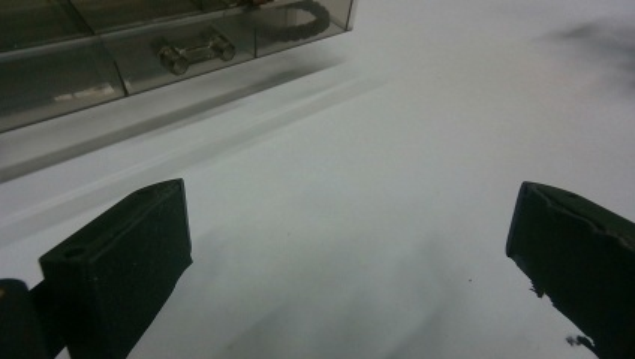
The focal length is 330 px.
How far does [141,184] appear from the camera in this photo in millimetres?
160

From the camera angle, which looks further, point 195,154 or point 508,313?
point 195,154

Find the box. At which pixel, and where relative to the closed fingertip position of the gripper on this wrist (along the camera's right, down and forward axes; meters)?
[113,53], offset (-0.095, -0.061, 0.022)

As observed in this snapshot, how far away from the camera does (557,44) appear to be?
328 millimetres

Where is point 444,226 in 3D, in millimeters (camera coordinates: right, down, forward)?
(62, 23, 160)

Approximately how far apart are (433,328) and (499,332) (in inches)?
1.05

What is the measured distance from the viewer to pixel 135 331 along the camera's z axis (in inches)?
2.56

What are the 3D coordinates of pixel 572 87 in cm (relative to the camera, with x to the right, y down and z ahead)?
(21.3, -7.7, 26.9)

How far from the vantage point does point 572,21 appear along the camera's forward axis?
1.234ft

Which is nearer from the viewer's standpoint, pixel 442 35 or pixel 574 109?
pixel 574 109

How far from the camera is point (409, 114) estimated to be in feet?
0.729

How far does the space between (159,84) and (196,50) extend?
2.4 cm

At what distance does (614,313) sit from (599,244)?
1.3 cm

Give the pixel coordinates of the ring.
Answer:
[300, 21]

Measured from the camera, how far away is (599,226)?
0.064 meters

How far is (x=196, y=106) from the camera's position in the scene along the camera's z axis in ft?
0.679

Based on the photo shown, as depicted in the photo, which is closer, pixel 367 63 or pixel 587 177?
pixel 587 177

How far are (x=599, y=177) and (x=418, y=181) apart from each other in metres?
0.117

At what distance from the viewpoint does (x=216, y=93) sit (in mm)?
219
